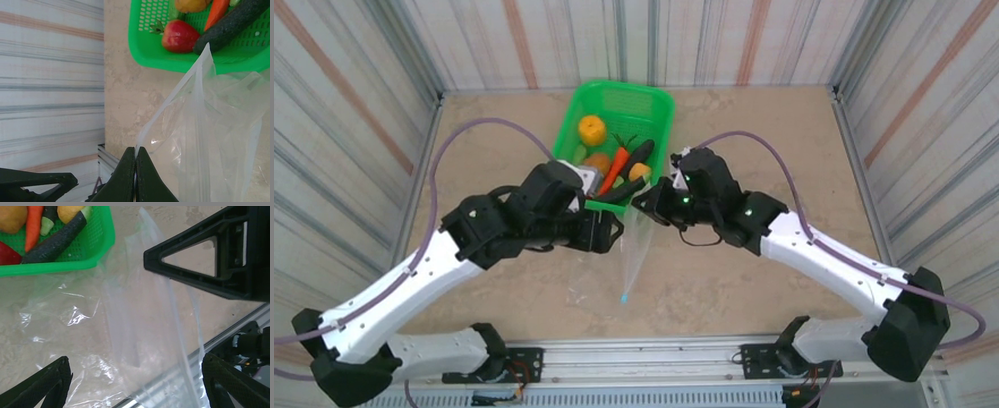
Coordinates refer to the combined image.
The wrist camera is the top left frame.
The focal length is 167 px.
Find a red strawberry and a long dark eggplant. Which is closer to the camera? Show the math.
Red strawberry: pixel (179, 36), depth: about 29.1 cm
Long dark eggplant: pixel (231, 25), depth: about 21.6 cm
Compare the depths: 21.6 < 29.1
Answer: long dark eggplant
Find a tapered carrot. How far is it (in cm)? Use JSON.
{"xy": [217, 12], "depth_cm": 25.6}
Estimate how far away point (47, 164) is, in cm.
62.6
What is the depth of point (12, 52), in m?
0.55
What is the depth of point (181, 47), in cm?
29.9
